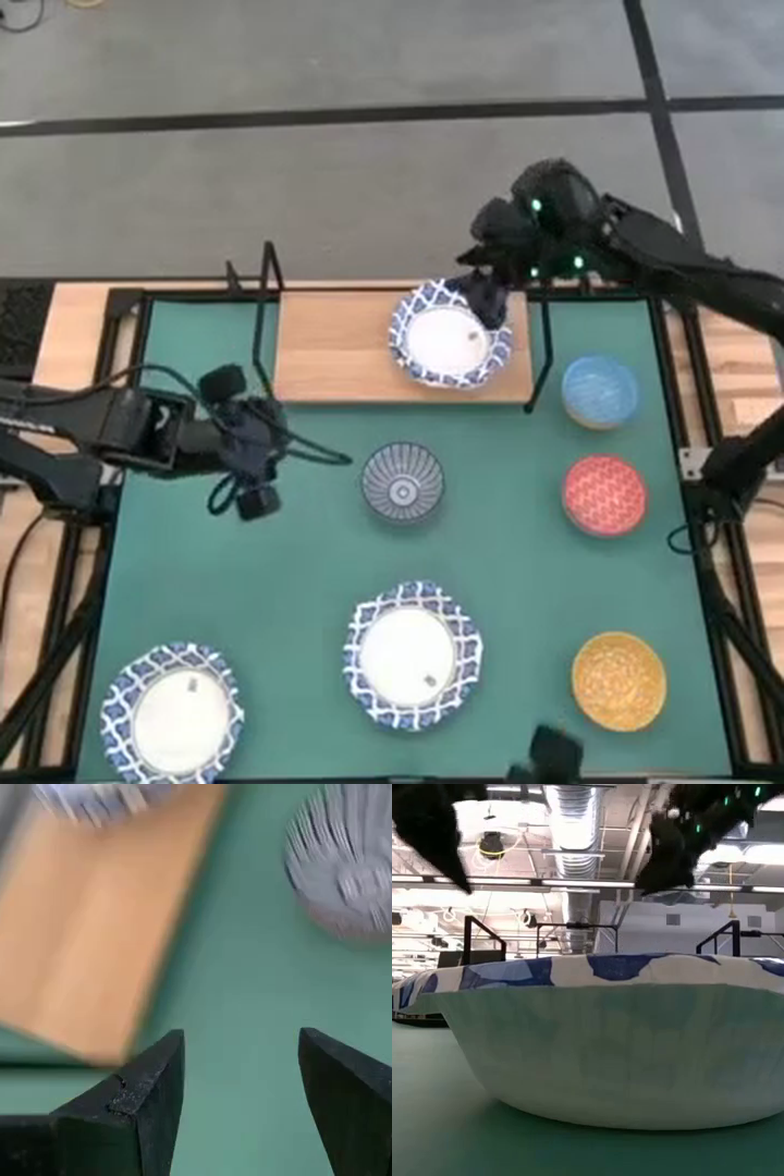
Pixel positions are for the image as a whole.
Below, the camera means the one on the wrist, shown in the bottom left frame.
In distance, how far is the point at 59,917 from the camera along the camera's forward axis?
0.324 metres

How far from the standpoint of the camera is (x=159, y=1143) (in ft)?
0.244

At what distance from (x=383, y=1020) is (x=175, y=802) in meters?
0.257

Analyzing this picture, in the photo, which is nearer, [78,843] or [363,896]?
[363,896]

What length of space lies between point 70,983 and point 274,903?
7.55 inches

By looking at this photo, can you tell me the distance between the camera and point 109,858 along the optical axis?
324 mm

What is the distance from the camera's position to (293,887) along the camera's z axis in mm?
255

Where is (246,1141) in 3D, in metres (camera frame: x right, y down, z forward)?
(0.039, 0.125, 0.270)

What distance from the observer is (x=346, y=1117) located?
0.075 metres

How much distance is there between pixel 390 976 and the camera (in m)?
0.270

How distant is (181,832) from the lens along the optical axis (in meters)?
0.308

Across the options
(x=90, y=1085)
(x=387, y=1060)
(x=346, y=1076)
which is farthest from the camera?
(x=90, y=1085)

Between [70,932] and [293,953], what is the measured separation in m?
0.196

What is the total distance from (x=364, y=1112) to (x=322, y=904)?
227mm

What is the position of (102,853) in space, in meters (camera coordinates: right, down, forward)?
(-0.085, -0.117, 0.329)

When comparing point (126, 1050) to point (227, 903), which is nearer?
point (126, 1050)

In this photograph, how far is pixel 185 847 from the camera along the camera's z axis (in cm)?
30.3
